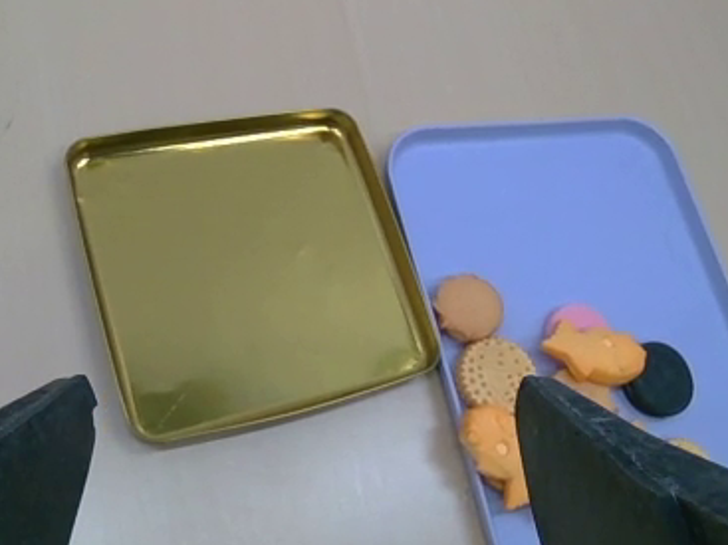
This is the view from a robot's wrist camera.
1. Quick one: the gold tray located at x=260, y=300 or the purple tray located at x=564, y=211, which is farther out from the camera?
purple tray
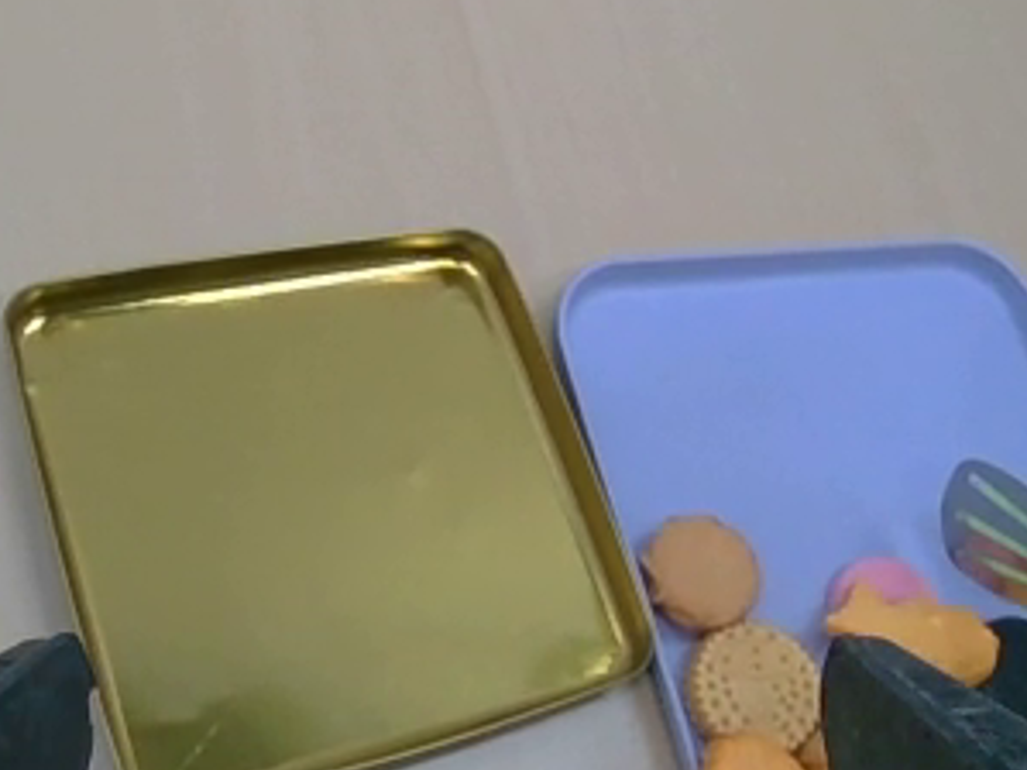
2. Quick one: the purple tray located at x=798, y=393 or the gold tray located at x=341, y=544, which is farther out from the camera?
purple tray
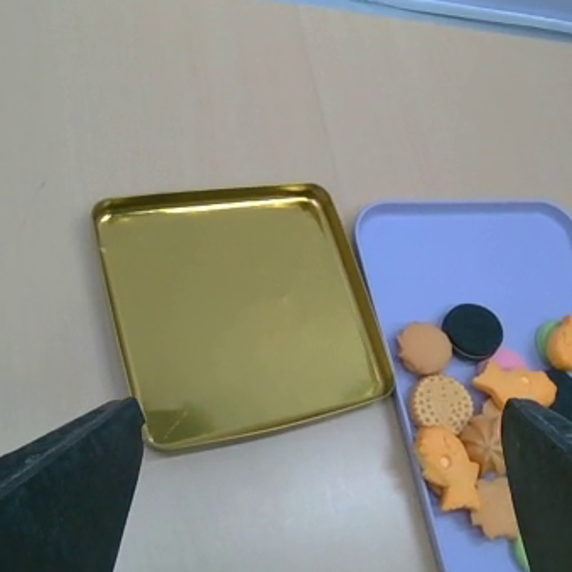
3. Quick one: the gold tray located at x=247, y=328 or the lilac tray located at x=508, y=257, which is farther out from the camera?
lilac tray
